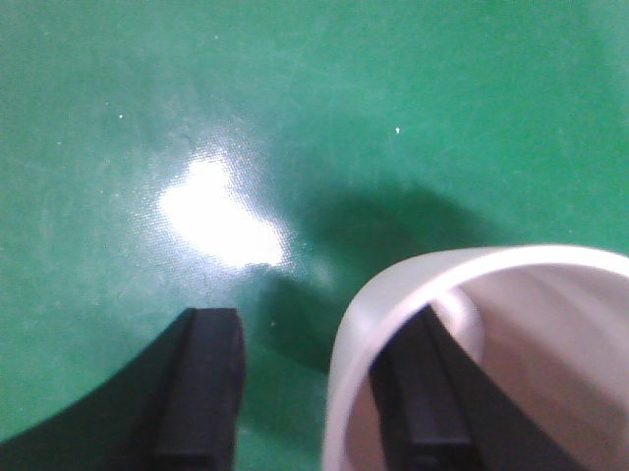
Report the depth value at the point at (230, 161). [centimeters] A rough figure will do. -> 19cm from the camera.
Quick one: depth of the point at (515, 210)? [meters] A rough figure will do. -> Close to 0.19m.
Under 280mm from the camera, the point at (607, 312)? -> Yes.
